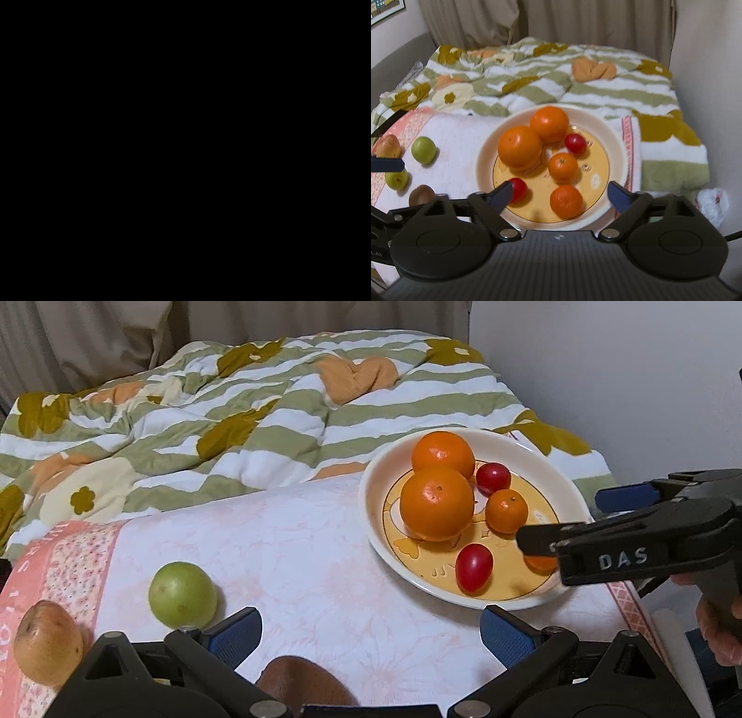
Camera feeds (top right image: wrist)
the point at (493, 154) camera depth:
245 millimeters
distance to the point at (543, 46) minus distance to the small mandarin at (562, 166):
829 millimeters
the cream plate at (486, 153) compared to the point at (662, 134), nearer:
the cream plate at (486, 153)
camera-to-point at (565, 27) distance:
1103 millimeters
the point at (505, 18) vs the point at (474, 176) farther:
the point at (505, 18)
